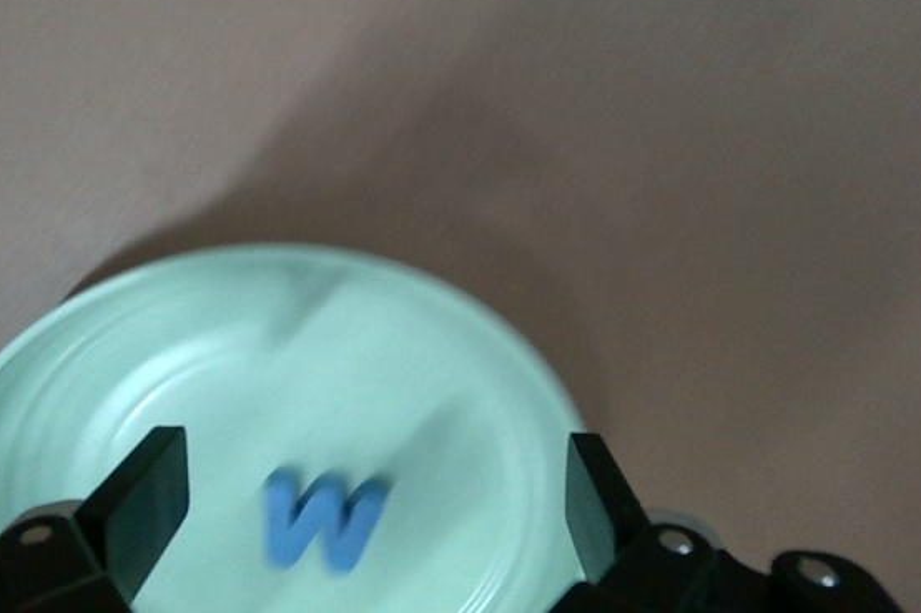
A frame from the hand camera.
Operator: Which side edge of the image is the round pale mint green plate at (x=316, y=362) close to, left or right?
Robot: left
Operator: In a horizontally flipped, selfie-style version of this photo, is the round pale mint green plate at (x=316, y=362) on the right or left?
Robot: right
